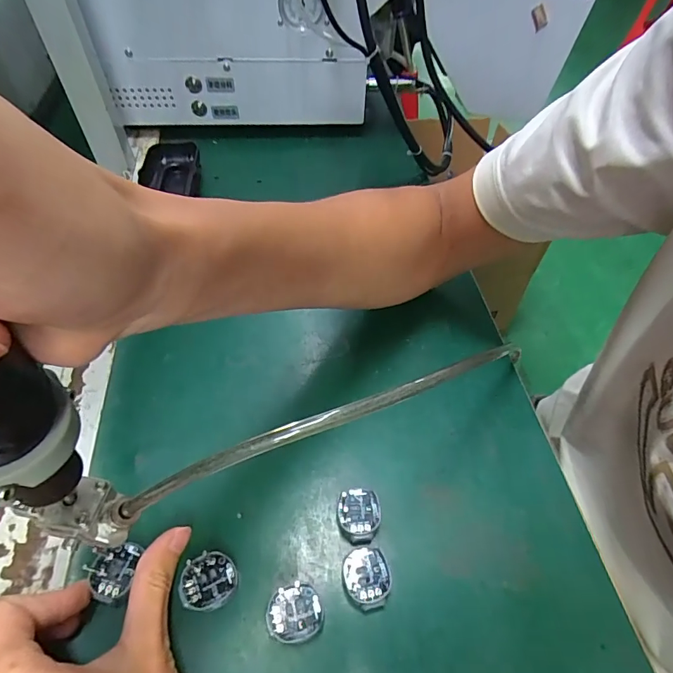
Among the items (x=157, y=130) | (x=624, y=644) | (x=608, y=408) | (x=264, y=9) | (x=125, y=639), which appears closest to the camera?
(x=125, y=639)

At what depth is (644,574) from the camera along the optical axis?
1.117ft

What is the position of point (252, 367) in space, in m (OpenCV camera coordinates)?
(-0.061, 0.022, 0.316)

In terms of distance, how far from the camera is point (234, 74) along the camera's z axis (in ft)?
1.53

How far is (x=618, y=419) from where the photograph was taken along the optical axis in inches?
12.95

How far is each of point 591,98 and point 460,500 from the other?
0.23 m

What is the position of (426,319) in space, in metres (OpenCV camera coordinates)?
(0.072, -0.014, 0.350)

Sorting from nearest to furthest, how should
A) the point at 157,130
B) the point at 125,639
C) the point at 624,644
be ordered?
the point at 125,639 → the point at 624,644 → the point at 157,130

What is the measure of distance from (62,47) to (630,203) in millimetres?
448

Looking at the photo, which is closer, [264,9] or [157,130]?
[264,9]

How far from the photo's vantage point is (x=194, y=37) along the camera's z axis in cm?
52.0

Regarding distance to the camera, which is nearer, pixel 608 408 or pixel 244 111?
pixel 608 408

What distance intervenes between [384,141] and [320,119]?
0.09 meters

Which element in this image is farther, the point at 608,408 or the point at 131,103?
the point at 131,103

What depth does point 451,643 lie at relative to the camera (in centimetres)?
22.1

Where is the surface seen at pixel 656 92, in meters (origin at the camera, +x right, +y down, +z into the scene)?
(0.140, -0.107, 0.192)

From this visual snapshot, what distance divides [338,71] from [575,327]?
1.07 meters

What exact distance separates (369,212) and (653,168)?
132mm

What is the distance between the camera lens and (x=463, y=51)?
0.60 meters

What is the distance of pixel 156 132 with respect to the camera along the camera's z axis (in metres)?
0.52

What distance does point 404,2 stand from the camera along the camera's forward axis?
1.436 feet

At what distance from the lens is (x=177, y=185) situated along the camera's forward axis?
0.49 meters

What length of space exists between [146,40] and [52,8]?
0.18m
